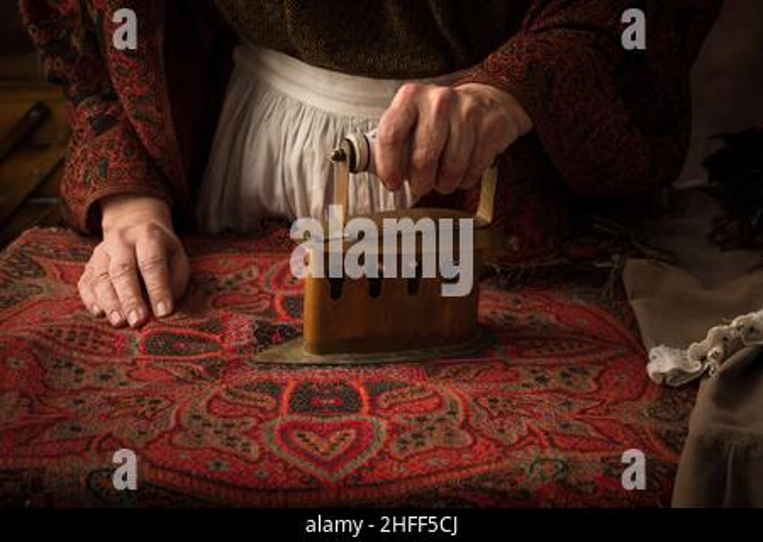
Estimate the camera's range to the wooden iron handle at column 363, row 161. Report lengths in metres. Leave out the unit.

1.33

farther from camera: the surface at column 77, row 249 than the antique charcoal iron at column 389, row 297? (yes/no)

Yes.

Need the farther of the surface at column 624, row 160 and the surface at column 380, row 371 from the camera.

surface at column 624, row 160

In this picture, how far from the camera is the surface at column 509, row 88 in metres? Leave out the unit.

1.45

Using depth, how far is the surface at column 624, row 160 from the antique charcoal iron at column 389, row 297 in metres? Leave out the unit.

0.33

